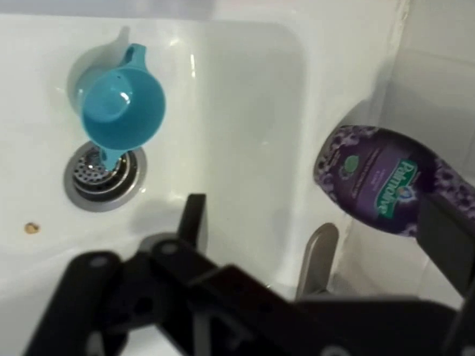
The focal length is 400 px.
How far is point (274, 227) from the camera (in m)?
0.491
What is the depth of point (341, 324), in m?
0.087
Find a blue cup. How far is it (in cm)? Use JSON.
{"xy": [121, 98], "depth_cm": 45.3}
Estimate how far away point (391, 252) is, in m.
0.511
